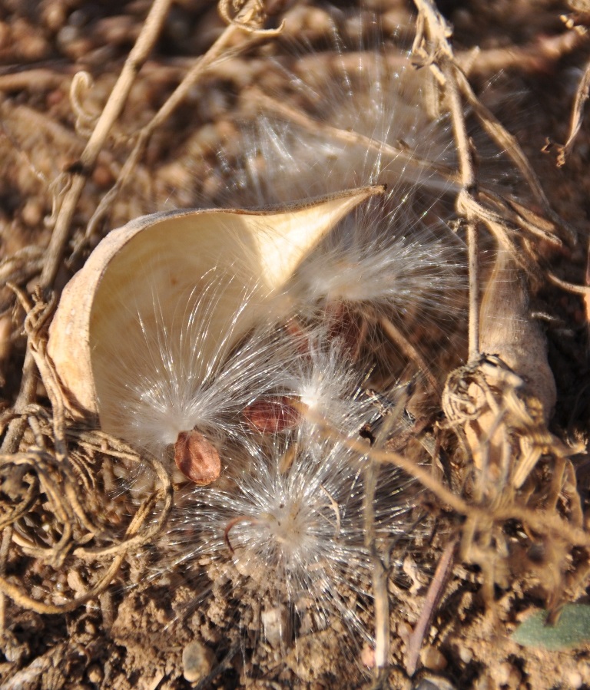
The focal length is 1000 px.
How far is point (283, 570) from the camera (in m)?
0.12
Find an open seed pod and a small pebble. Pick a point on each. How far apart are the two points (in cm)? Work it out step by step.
Open seed pod: pixel (170, 281), depth ~ 12.2 cm
Small pebble: pixel (197, 661), depth ~ 10.8 cm
Gap across the image ~ 4.2 cm
Depth gap = 12.2 - 10.8 = 1.4 cm
Distance = sqrt(gap across the image**2 + depth gap**2) = sqrt(4.2**2 + 1.4**2) = 4.4 cm
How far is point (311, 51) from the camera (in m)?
0.14
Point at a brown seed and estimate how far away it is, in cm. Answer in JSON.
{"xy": [272, 415], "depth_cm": 12.2}
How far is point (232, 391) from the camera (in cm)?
12.2
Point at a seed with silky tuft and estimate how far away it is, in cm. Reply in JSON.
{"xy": [197, 457], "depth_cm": 11.9}
